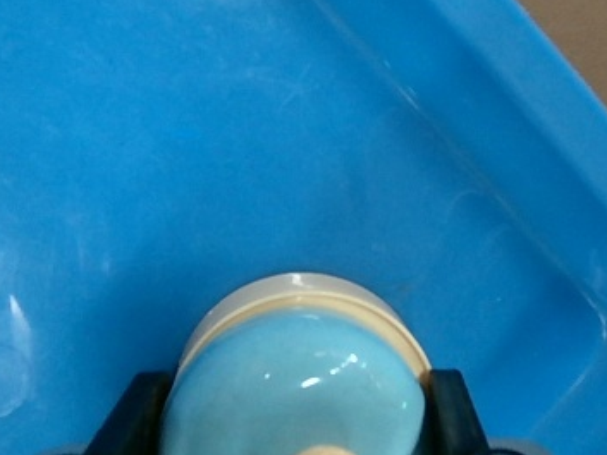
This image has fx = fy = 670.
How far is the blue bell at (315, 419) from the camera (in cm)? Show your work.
Real size ≈ 5.5 cm
Edge pixels: (164, 419), (427, 419)
Size in pixels = 427 - 164 = 263 px
Depth = focal length · real size / size in pixels = 670 · 5.5 / 263 = 14.0 cm
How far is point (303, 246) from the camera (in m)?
0.16
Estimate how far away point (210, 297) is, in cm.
15.7
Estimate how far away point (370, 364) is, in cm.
13.7
